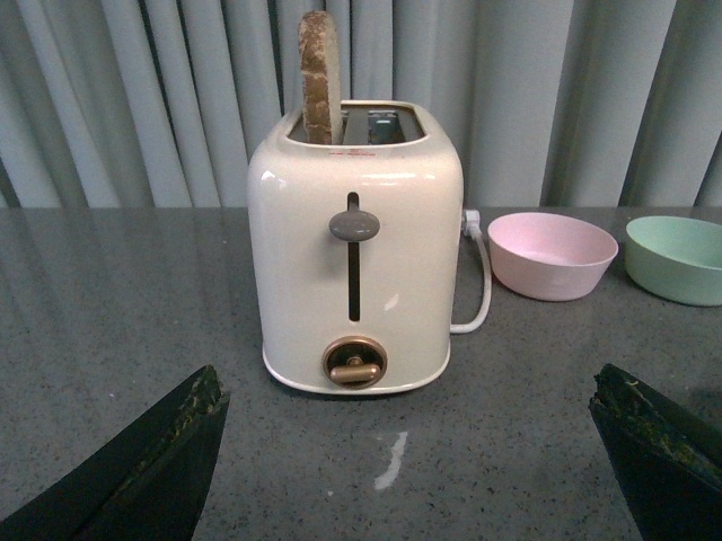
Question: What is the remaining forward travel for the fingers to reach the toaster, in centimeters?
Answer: It's 11.9cm.

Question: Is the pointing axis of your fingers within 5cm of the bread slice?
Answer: nope

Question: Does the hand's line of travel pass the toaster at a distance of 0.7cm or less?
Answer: nope

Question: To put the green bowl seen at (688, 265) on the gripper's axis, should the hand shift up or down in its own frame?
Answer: The gripper should go down.

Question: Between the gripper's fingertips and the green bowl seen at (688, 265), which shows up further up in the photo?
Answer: In the photo, the green bowl seen at (688, 265) appears further up.

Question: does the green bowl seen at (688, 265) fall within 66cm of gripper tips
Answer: yep

